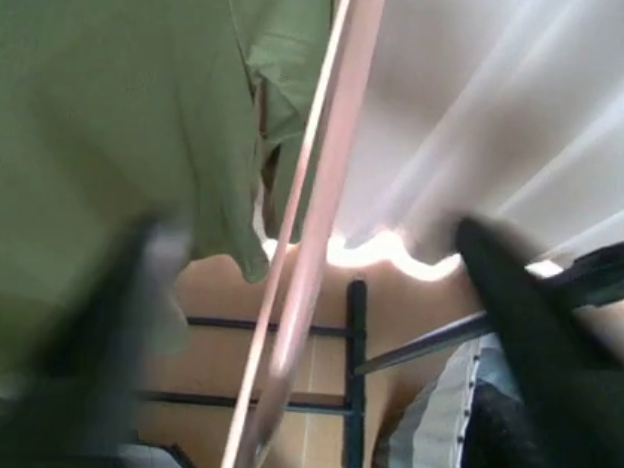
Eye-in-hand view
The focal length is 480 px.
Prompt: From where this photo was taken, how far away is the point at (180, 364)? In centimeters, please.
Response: The camera is separated from the point at (180, 364) by 98.1 centimetres.

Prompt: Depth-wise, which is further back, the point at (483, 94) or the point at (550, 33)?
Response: Of the point at (483, 94) and the point at (550, 33), the more distant from the viewpoint is the point at (483, 94).

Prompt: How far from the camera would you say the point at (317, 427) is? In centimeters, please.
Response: In this image, the depth of the point at (317, 427) is roughly 99.7 centimetres.

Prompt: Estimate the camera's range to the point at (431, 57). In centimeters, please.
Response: The image puts the point at (431, 57) at a depth of 49.3 centimetres.

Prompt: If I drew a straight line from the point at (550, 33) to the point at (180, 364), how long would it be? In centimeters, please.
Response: The point at (550, 33) and the point at (180, 364) sit about 84.7 centimetres from each other.

